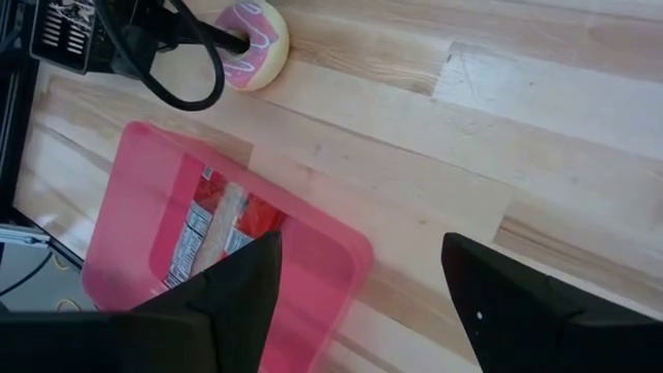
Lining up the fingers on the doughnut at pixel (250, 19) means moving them 3.3 in to the left and 3.6 in up.
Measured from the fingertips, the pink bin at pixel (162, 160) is 12.3 in away.
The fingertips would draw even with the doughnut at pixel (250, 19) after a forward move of 9.2 in.
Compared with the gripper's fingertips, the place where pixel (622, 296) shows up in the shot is lower.
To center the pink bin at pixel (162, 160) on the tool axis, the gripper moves 7.5 in to the left and 1.6 in down.
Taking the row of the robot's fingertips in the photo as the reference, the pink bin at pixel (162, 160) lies above it.
